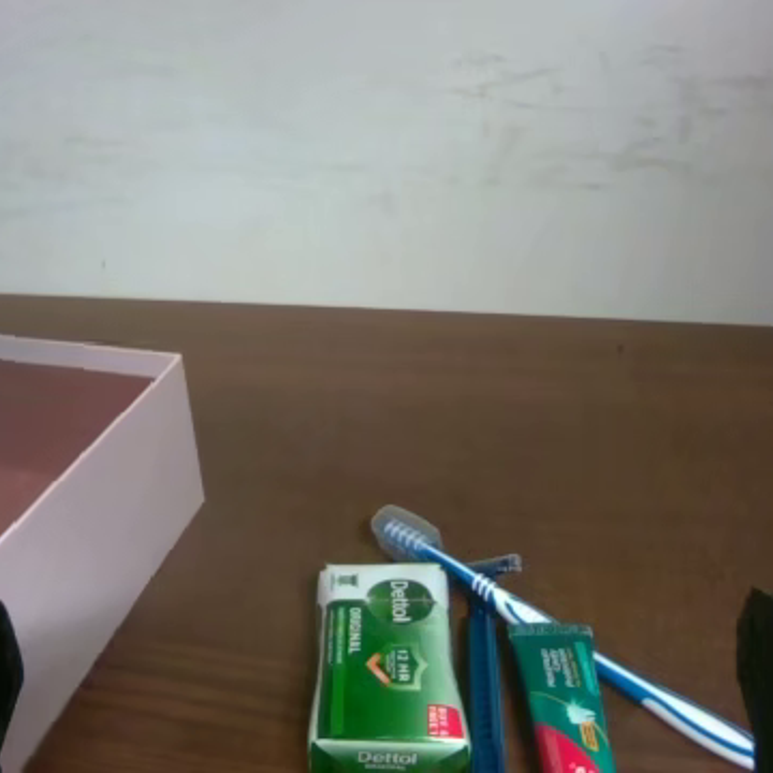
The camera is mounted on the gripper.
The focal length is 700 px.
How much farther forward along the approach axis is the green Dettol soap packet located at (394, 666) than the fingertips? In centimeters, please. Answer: Approximately 11.8 centimeters.
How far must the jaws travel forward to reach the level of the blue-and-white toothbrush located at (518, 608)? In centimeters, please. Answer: Approximately 16.2 centimeters.
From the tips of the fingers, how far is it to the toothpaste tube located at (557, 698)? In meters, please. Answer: Approximately 0.196 meters.
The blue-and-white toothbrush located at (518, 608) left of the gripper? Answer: No.
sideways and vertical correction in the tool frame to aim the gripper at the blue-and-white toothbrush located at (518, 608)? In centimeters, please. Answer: Right by 7.1 centimeters / down by 14.2 centimeters.
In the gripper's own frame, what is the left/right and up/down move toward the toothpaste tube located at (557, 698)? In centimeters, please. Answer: Right by 7.5 centimeters / down by 14.1 centimeters.
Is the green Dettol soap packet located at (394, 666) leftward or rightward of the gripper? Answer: Right.
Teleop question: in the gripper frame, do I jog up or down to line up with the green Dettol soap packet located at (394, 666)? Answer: Down.
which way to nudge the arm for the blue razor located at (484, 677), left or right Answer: Right.
